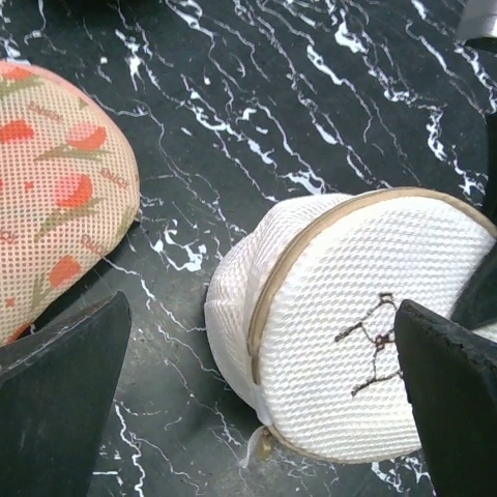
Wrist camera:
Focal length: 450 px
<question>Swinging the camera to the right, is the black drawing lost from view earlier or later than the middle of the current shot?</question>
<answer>later</answer>
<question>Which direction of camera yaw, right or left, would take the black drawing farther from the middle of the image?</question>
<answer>left</answer>
